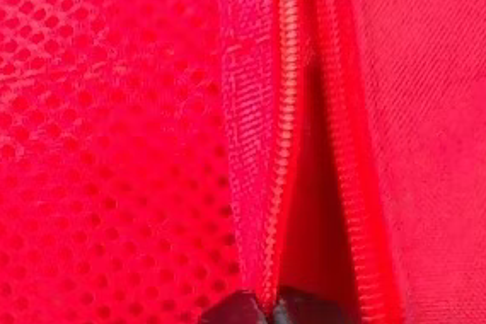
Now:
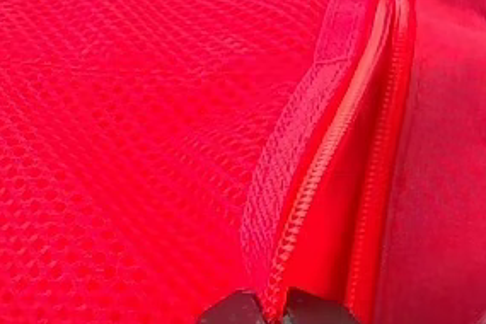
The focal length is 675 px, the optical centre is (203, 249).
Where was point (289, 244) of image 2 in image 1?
moved
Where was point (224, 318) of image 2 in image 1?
on the gripper
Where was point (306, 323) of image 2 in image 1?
on the gripper
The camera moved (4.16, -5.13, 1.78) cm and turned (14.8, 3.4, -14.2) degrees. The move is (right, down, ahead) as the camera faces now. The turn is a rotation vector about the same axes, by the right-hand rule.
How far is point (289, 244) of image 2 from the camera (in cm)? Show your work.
In image 1: it moved, so can't triangulate
Estimated depth: about 9.8 cm
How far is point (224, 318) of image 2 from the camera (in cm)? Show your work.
In image 1: it moves with the camera, so can't triangulate
Estimated depth: about 8.3 cm
